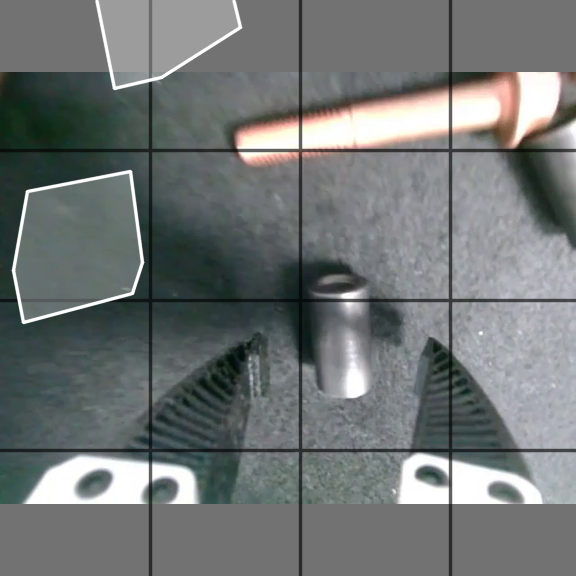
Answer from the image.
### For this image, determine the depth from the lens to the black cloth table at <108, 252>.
5.4 in

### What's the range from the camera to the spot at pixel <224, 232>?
5.2 in

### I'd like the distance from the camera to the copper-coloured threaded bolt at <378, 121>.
4.4 in

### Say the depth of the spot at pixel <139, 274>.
5.4 in

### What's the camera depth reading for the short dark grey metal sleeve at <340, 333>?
4.9 in

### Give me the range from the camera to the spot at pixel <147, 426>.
3.6 in

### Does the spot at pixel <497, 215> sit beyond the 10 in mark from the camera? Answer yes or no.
no

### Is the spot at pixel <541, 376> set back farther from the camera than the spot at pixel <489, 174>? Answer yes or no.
yes

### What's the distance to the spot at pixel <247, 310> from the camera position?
5.5 in

